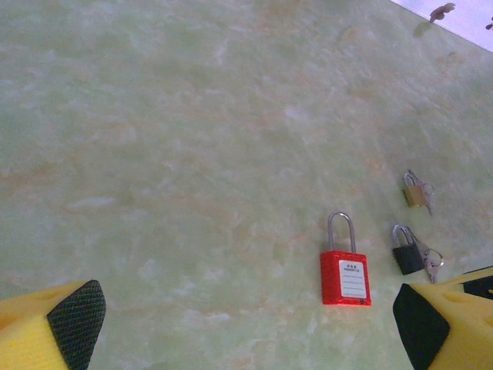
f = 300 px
- Side offset from my fingertips to the black padlock at x=407, y=258 in inches? No need to be exact.
- Right 6 inches
- How far forward until the jaws are level with the red padlock at x=345, y=276 in inches? No need to be exact.
- 5 inches
- Teleop check — nudging the hand 9 inches forward, would it still be short of the small key at x=434, y=264? Answer yes or no.
- No
- Which direction and how far sideways to align the fingertips with the small key at x=434, y=264 in inches? No need to be exact.
- Right 8 inches
- Relative to the gripper, how far over to the left or right is the brass padlock at x=414, y=191 in inches? No need to be exact.
- Right 8 inches
- Figure out whether the red padlock at x=345, y=276 lies left or right of the hand.
- Right
- From the tips of the fingers, how far forward along the approach axis is the brass padlock at x=414, y=191 in inches? No need to be exact.
- 10 inches
